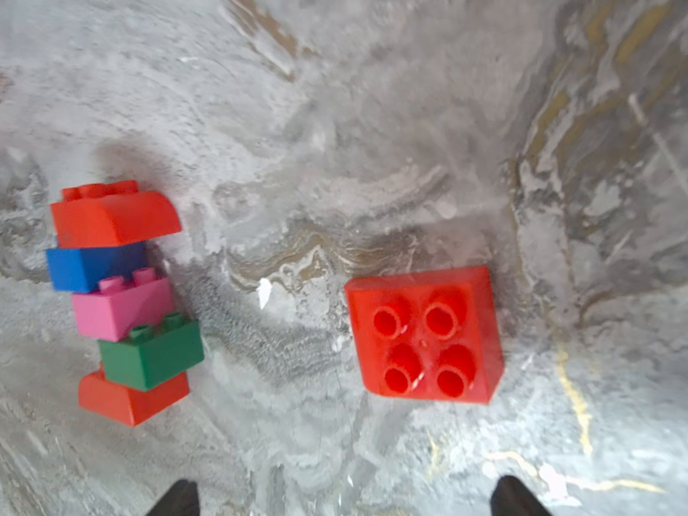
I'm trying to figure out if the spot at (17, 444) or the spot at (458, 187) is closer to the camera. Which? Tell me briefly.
The spot at (458, 187), I think.
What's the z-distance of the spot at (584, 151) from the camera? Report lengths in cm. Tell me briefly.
That's 10.6 cm.
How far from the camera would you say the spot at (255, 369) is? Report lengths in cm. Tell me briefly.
The camera is 19.0 cm from the spot at (255, 369).
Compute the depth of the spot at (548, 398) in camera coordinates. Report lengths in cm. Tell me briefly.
The depth is 12.3 cm.
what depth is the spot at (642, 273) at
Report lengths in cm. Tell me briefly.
Estimated at 10.4 cm.
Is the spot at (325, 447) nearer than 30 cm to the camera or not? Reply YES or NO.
YES.
